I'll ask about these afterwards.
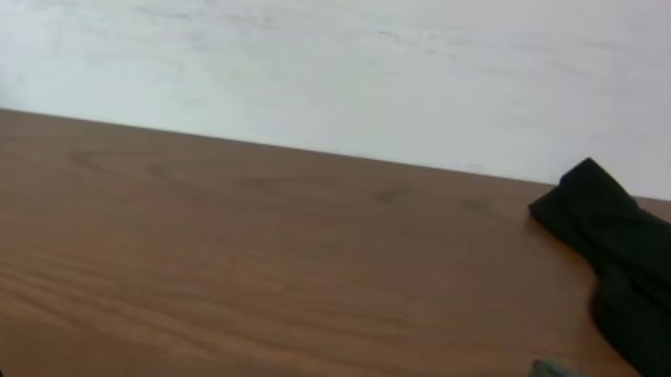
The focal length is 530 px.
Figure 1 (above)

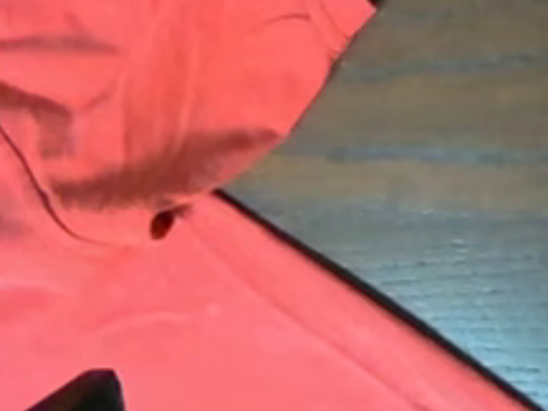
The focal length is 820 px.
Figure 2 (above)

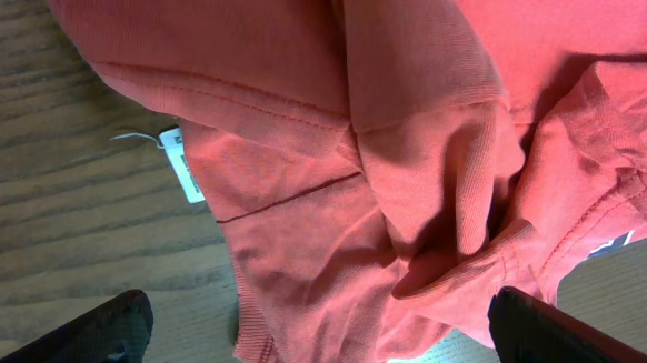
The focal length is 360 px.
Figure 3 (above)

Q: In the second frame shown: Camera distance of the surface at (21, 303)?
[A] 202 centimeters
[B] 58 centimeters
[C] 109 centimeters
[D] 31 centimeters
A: D
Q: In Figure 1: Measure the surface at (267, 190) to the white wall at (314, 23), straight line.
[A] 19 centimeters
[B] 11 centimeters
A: A
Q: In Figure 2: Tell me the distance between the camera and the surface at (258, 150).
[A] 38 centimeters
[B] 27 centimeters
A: B
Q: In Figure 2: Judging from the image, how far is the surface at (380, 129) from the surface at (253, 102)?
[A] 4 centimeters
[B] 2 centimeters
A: A
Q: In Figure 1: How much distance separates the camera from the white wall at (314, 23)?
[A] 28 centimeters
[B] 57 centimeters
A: B
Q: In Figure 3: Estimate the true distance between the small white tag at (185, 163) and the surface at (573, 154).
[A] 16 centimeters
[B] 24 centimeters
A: A
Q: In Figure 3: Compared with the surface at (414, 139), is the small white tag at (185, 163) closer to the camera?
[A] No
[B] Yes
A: A
